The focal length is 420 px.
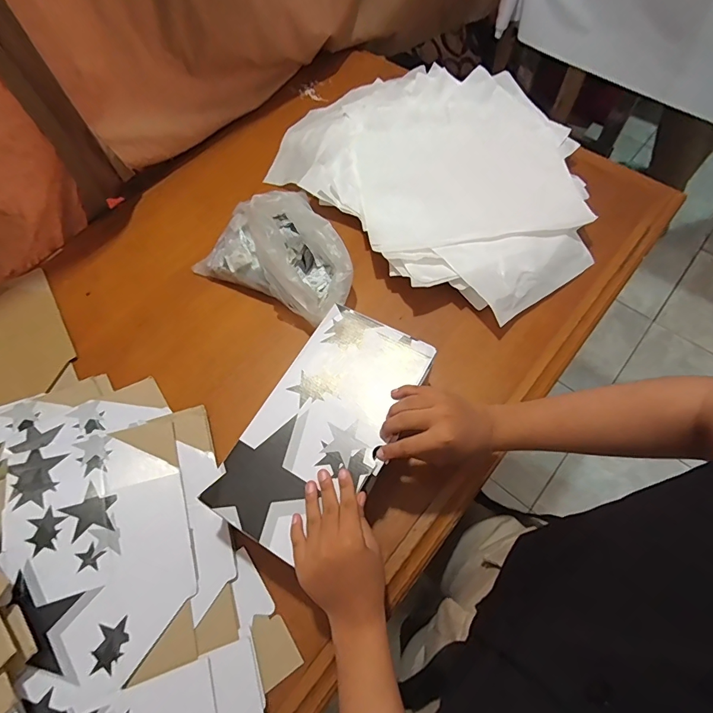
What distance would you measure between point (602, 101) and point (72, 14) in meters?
1.449

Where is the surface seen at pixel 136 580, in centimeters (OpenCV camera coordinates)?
(-25.0, 25.5, 47.9)

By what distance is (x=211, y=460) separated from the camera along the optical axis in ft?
1.833

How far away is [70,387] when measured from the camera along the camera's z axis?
1.998ft

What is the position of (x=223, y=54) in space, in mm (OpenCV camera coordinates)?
(-237, -540, 754)

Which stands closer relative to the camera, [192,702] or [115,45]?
[192,702]

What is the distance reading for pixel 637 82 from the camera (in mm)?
930

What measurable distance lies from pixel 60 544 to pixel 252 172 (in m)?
0.661

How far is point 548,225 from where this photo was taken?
2.117ft

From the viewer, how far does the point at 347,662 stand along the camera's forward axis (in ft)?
1.203

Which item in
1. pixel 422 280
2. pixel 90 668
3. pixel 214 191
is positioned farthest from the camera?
pixel 214 191

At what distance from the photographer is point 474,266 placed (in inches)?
24.07

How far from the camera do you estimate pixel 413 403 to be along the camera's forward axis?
0.446 meters

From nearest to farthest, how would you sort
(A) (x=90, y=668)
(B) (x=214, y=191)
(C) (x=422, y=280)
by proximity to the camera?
(A) (x=90, y=668)
(C) (x=422, y=280)
(B) (x=214, y=191)

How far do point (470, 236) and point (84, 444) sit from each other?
0.606 m

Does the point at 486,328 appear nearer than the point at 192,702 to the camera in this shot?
No

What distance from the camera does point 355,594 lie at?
384mm

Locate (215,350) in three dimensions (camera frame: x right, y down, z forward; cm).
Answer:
(-21.7, -1.0, 64.8)

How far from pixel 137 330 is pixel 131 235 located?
7.83 inches

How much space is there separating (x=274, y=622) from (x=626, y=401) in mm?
443

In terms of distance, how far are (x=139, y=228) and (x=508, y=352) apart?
2.182 ft

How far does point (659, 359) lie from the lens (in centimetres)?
136.9

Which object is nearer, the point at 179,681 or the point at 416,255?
the point at 179,681
